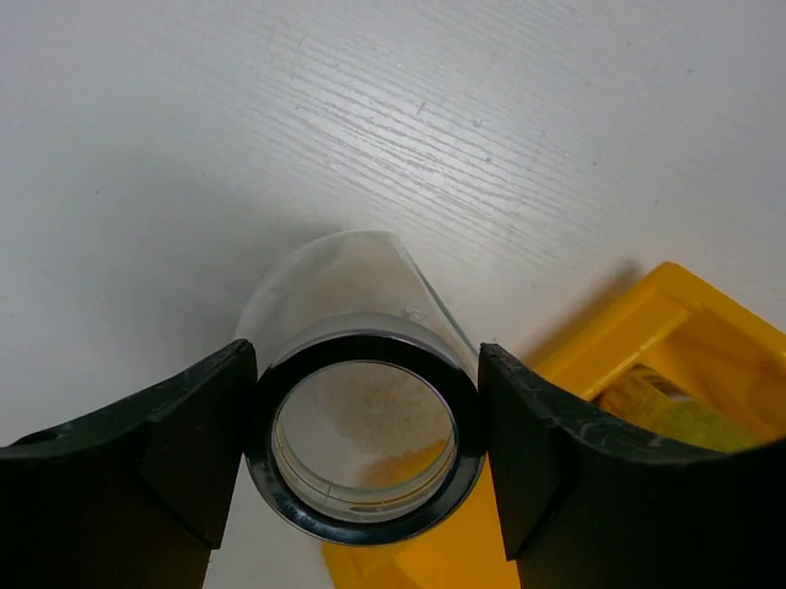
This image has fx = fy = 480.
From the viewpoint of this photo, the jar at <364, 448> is 15 cm away.
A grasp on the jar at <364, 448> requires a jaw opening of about 6 cm.
